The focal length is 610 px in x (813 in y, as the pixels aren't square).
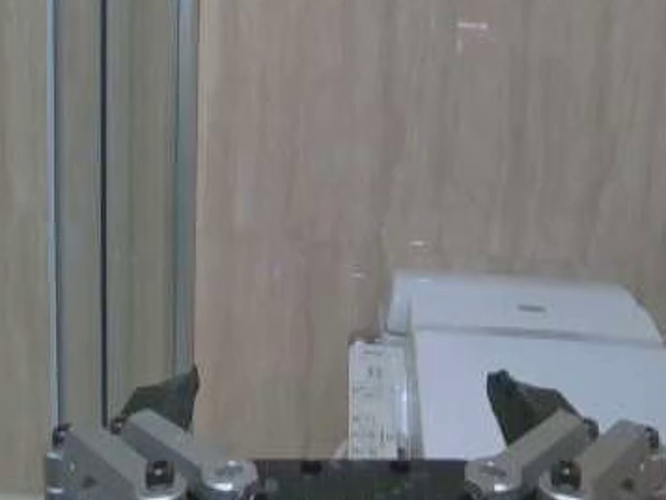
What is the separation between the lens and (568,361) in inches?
33.69

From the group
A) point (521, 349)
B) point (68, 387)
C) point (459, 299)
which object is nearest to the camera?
point (68, 387)

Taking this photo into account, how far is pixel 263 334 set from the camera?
120.3 cm

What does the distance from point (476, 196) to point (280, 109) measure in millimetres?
400

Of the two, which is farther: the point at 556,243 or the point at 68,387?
the point at 556,243

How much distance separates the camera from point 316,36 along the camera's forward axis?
3.693 ft

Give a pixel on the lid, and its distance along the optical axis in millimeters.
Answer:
(592, 375), 850 millimeters

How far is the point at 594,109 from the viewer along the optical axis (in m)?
1.147

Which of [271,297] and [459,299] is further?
[271,297]

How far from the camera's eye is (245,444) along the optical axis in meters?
1.221

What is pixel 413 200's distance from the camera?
117.8cm

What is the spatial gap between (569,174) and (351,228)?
42.8 cm

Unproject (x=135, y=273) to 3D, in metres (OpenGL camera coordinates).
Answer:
(-0.346, -0.030, -1.052)

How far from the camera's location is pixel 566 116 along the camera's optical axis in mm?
1151

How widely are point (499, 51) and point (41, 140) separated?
881 mm

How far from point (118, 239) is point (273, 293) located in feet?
1.098

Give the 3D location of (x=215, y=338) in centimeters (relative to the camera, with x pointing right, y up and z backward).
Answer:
(-23.4, -13.0, -120.4)

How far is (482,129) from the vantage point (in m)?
1.156
